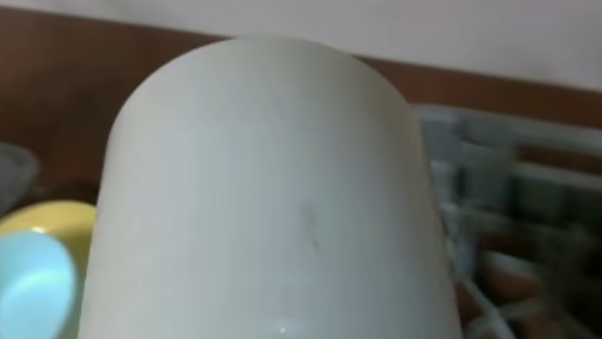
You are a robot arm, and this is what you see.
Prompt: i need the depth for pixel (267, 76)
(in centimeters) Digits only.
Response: 9.3

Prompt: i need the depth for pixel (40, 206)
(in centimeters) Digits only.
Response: 46.1

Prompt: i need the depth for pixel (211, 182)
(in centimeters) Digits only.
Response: 8.1

